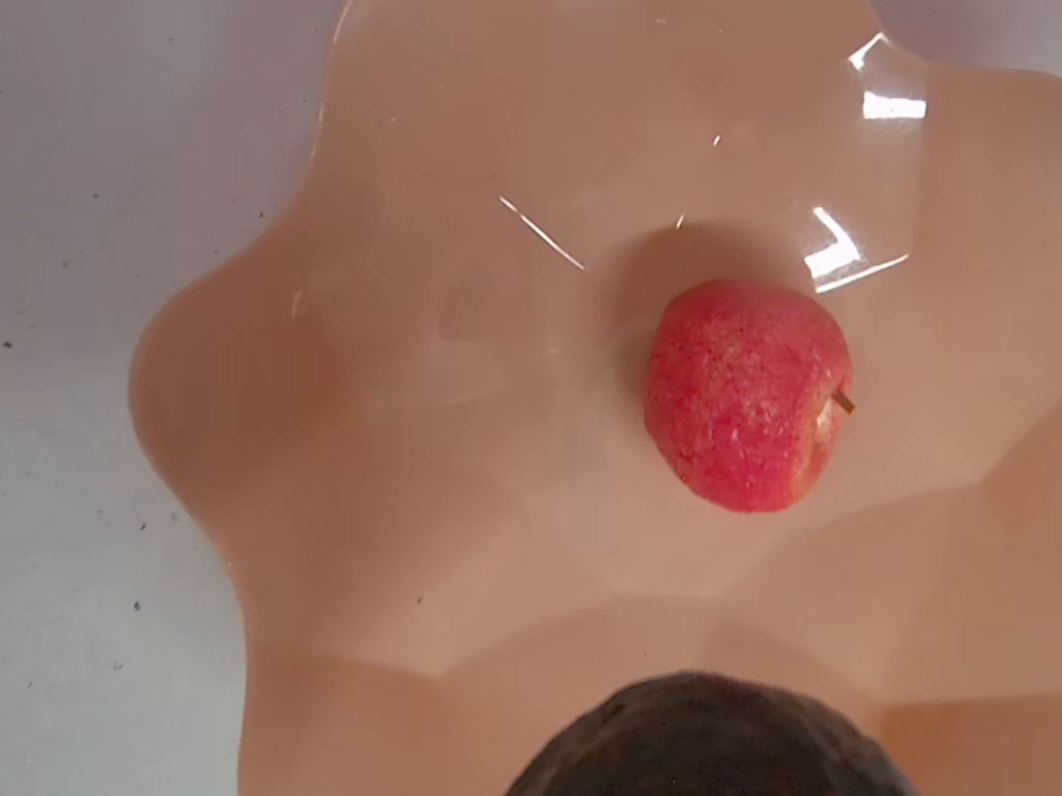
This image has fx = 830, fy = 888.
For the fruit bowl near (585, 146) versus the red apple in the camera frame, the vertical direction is up.
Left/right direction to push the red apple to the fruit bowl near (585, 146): left.
